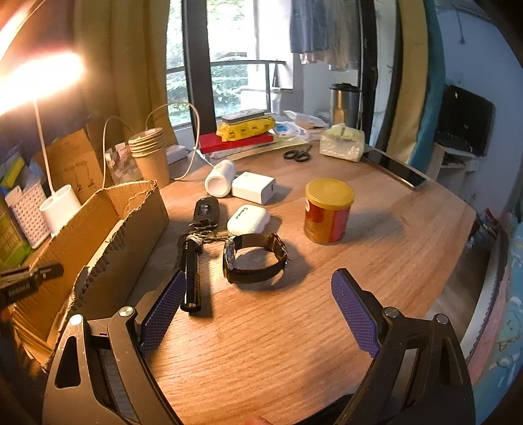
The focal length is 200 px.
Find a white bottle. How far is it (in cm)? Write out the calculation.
Pixel: (220, 178)
Edge pixels: (208, 174), (232, 181)
Size in pixels = √((232 − 208)² + (181 − 174)²) = 25 px
Physical size ≈ 4.0 cm
Depth = focal length × physical size ÷ size in pixels = 200 × 4.0 ÷ 25 = 32.0 cm
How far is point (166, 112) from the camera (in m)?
0.428
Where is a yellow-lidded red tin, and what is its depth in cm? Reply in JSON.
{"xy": [327, 212], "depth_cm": 20.4}
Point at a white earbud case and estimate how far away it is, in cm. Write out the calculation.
Pixel: (248, 219)
Edge pixels: (227, 221), (270, 217)
Size in pixels = √((270 − 227)² + (221 − 217)²) = 43 px
Physical size ≈ 5.4 cm
Depth = focal length × physical size ÷ size in pixels = 200 × 5.4 ÷ 43 = 25.1 cm
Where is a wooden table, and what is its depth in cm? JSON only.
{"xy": [294, 327], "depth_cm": 15.7}
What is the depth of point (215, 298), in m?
0.186
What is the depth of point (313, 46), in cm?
105.6
